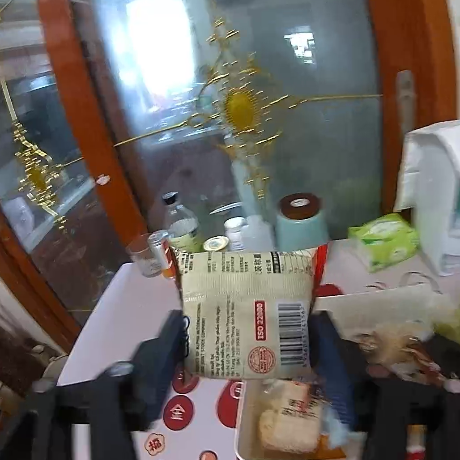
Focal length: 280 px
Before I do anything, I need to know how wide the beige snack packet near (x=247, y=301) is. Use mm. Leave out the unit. 50
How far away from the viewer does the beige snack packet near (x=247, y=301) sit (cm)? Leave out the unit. 11.1
